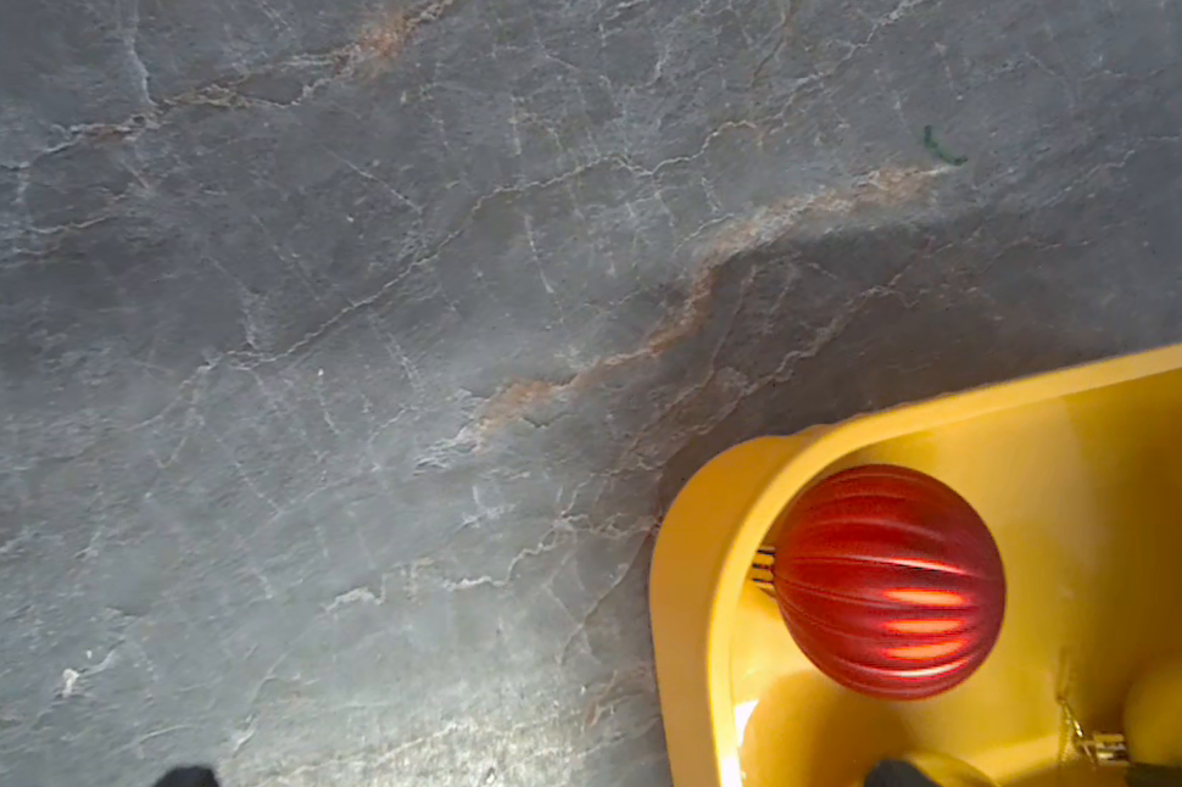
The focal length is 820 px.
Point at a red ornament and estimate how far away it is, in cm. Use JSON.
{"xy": [890, 581], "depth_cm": 19.4}
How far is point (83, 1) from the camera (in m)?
0.21
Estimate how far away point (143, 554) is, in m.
0.21
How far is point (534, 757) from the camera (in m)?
0.23
